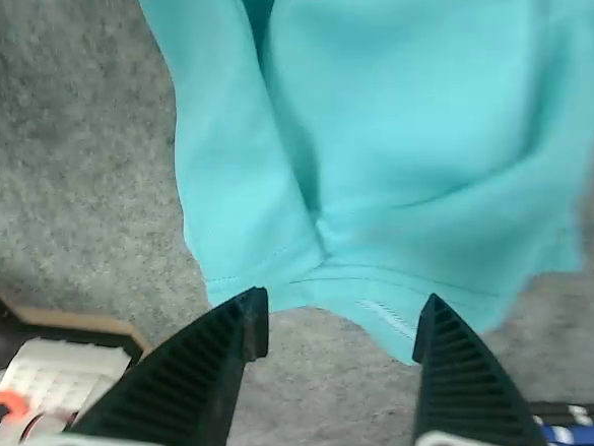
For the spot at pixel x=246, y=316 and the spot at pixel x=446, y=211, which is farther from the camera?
spot at pixel x=446, y=211
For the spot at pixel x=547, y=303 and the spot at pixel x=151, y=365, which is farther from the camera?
spot at pixel x=547, y=303
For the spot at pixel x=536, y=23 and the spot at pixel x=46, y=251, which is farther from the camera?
spot at pixel x=46, y=251
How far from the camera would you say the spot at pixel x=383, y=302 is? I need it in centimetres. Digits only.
21.8
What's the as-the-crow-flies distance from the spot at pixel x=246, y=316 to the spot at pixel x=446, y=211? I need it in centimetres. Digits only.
11.2
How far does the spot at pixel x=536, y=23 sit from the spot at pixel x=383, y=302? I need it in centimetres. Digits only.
12.9
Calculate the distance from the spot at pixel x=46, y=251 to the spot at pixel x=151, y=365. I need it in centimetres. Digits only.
15.7
